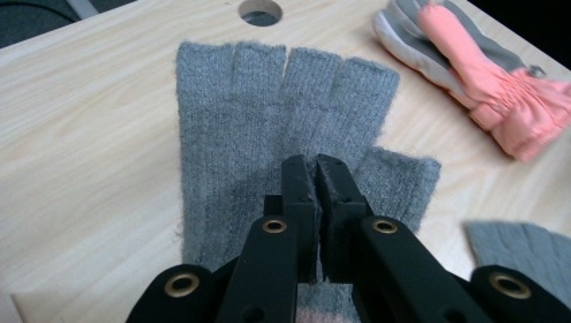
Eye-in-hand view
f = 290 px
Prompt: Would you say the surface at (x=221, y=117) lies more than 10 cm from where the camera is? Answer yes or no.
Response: Yes

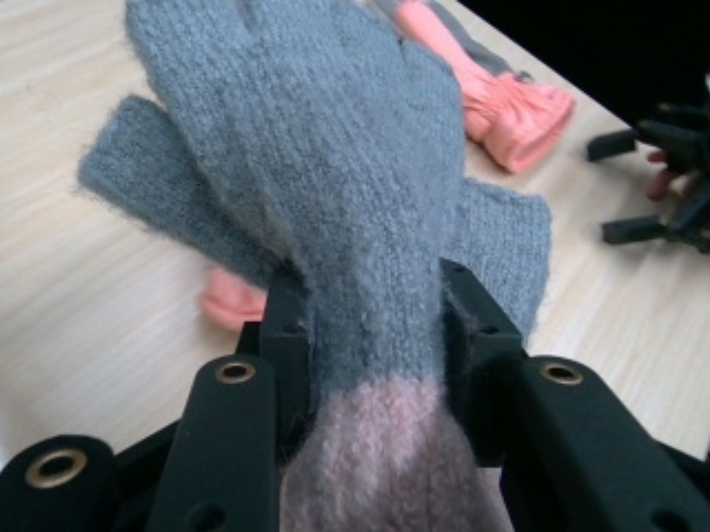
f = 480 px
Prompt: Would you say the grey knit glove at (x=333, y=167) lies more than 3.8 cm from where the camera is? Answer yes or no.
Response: Yes

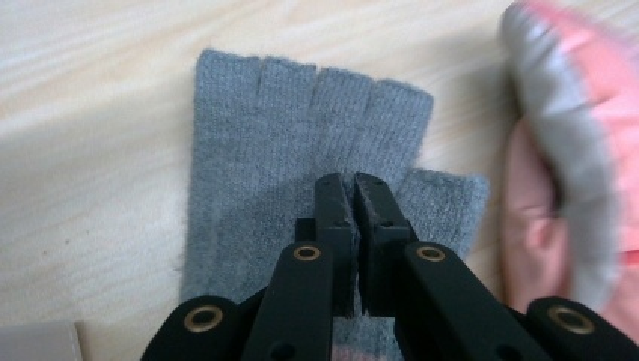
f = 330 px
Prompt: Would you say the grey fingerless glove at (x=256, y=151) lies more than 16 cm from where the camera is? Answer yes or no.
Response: No

